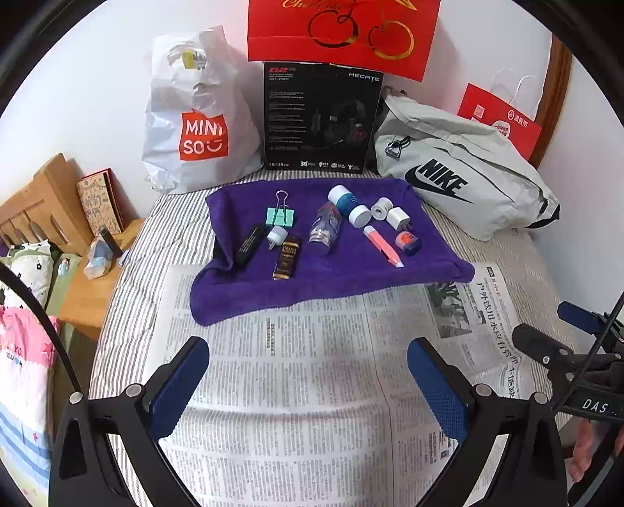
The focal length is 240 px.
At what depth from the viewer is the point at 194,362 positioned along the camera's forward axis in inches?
3.51

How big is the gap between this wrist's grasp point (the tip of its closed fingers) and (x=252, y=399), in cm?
14.3

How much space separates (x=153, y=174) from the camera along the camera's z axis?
0.372 meters

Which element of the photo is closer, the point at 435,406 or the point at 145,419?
the point at 145,419

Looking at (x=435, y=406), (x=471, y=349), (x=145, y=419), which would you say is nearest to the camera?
(x=145, y=419)

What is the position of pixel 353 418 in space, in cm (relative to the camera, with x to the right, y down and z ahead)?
(4.5, 15.0, 20.6)

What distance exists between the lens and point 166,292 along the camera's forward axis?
28.5 cm

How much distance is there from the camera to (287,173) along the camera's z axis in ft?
1.534

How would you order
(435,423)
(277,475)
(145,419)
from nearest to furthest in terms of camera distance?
(145,419)
(277,475)
(435,423)

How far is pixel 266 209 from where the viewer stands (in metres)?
0.382

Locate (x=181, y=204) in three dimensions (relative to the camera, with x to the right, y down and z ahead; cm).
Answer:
(-24.3, -12.7, 39.8)

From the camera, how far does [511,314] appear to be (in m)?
0.287

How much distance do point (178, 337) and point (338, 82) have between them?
463 millimetres

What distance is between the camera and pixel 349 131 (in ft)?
1.320

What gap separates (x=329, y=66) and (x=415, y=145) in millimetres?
223

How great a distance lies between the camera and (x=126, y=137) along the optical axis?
1.388 feet

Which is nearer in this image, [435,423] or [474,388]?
[474,388]

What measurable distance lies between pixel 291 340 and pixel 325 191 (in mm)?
264

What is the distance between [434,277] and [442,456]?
24.1 cm

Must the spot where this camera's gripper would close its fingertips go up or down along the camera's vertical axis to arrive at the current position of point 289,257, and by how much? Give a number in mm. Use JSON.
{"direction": "up", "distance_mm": 52}

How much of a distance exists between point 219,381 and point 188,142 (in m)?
0.357

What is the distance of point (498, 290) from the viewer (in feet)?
1.018

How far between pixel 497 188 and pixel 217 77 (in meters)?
0.487

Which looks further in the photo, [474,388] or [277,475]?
[277,475]

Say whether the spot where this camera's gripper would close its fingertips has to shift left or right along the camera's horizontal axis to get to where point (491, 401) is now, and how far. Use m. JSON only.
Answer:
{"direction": "right", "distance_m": 0.063}

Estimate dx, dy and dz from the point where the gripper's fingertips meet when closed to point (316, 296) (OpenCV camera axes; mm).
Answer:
(10, -2, 162)

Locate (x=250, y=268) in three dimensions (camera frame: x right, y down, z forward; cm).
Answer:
(-7.7, -0.3, 31.4)
